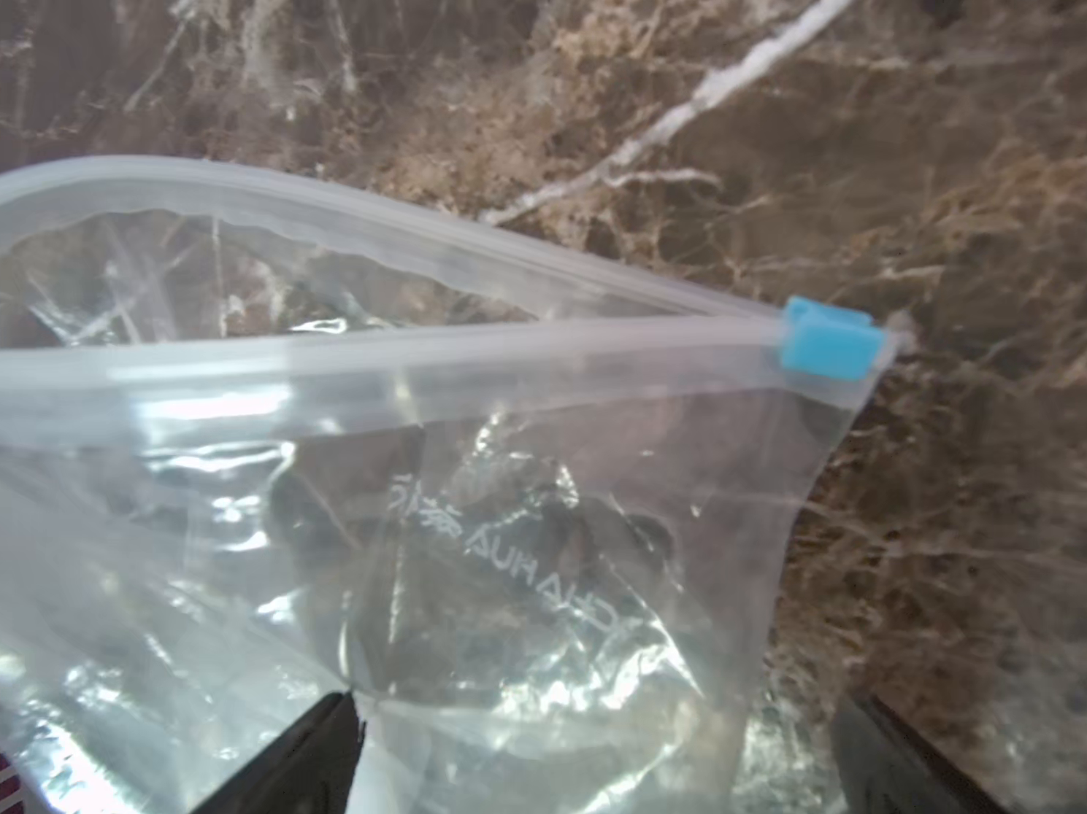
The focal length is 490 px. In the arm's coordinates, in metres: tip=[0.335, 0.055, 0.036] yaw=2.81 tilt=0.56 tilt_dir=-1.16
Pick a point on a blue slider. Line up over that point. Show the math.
Blue slider: pixel (832, 341)
Going straight down, the gripper lands at: (627, 658)
Offset right in the picture ≈ 0.043 m
Offset up in the picture ≈ 0.069 m
Picture right, in the arm's axes = (cos(yaw), sin(yaw)) = (cos(2.81), sin(2.81)) = (-0.946, 0.326)
Picture up, in the arm's axes = (-sin(yaw), cos(yaw)) = (-0.326, -0.946)
Move = offset right × picture right + offset up × picture up = 0.043 × (-0.946, 0.326) + 0.069 × (-0.326, -0.946) = (-0.063, -0.051) m
Target = tip + move = (0.335, 0.055) + (-0.063, -0.051) = (0.272, 0.004) m
Length of the move = √((-0.063)² + (-0.051)²) = 0.081 m
Lined up before moving (within 0.02 m)? 0.081 ≥ 0.02, so no
